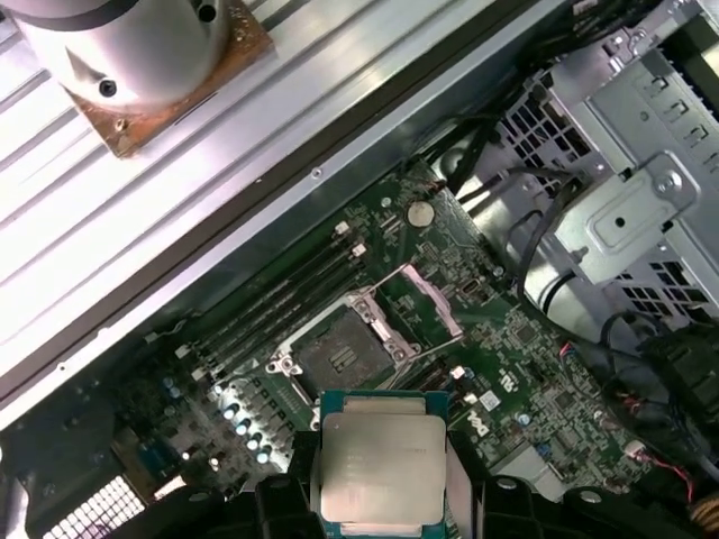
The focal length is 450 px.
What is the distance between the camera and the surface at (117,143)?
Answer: 0.353 metres
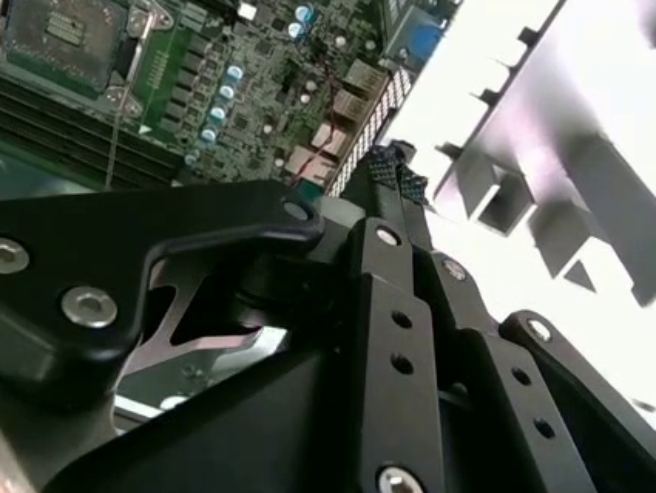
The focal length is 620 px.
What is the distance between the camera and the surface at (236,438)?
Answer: 0.070 metres
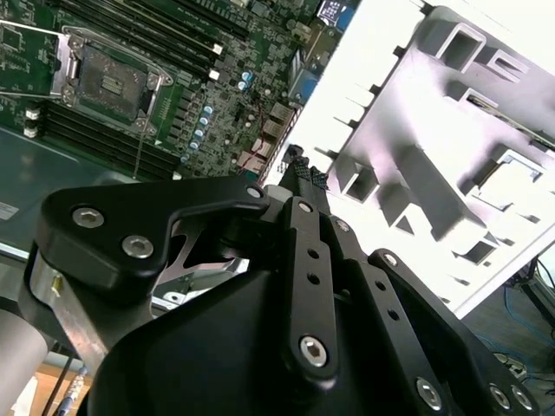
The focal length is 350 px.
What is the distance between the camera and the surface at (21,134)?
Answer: 0.353 metres
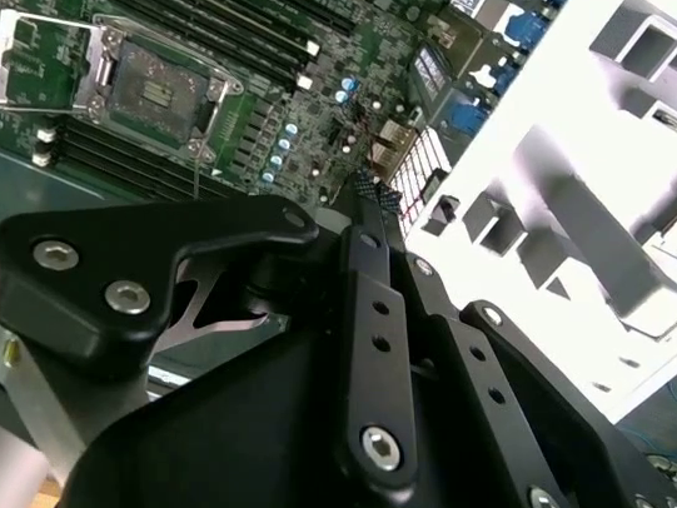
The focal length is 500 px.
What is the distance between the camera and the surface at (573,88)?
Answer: 0.342 metres
